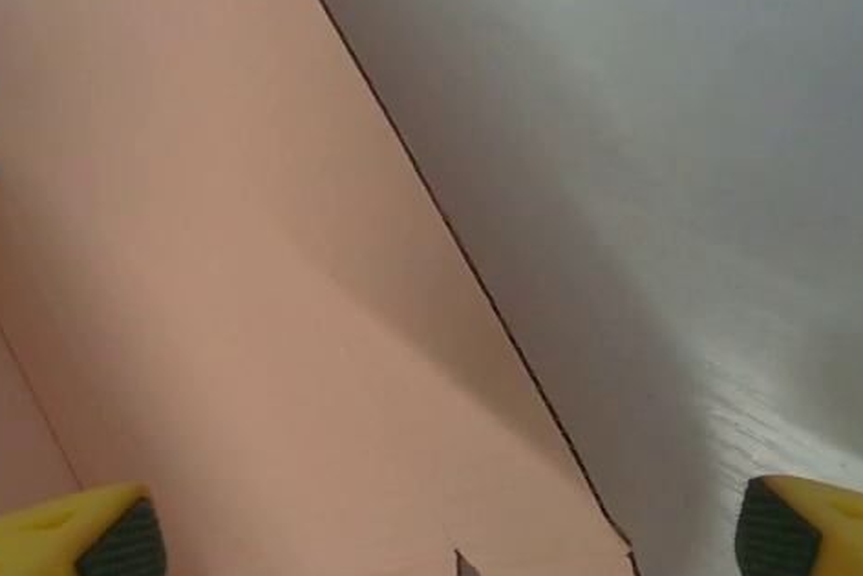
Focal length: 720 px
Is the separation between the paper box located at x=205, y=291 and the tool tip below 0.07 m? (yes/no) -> No
